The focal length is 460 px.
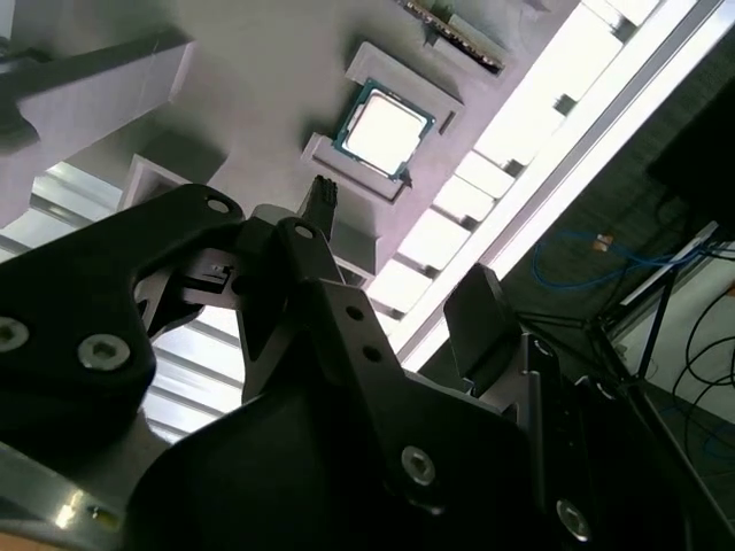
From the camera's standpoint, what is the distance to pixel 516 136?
24.1cm

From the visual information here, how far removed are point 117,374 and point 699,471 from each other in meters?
2.245

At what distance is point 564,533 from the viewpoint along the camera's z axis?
65 millimetres

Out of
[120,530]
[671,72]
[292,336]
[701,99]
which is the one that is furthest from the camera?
[701,99]

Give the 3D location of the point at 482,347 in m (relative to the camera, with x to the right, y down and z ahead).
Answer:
(0.034, 0.022, 0.133)

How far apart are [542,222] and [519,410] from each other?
0.194 meters

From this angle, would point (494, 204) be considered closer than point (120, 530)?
No

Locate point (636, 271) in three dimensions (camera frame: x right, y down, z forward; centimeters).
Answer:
(76.0, -0.1, 126.7)

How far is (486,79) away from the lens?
0.199 meters

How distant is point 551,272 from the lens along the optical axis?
1.304m

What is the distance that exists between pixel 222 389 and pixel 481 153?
25.6 centimetres

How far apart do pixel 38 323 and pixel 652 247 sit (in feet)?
4.763

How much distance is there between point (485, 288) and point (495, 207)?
5.11 inches

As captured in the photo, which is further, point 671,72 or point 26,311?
point 671,72

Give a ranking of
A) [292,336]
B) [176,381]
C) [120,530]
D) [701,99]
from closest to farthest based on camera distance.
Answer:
[120,530], [292,336], [176,381], [701,99]

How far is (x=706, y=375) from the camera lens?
52.49 inches

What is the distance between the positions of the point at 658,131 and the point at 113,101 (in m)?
1.236

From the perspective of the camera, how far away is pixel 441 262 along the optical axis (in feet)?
0.934

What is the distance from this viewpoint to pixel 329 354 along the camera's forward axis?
0.082 m

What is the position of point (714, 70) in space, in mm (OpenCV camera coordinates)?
(772, -446, 996)

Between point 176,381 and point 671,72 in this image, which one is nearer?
point 671,72

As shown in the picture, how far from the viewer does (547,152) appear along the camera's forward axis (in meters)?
0.246

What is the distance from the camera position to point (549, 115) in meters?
0.235
